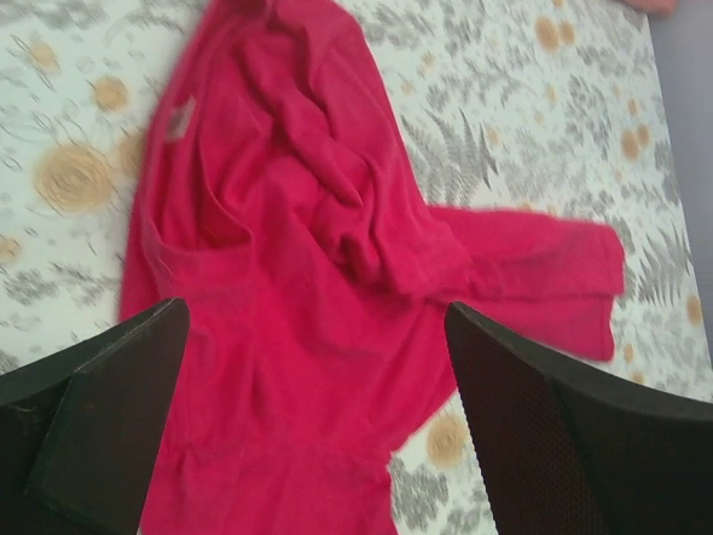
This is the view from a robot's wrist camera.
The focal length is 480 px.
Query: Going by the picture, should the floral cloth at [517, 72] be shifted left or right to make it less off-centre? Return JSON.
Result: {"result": "left"}
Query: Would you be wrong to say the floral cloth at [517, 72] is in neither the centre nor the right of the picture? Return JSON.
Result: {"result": "yes"}
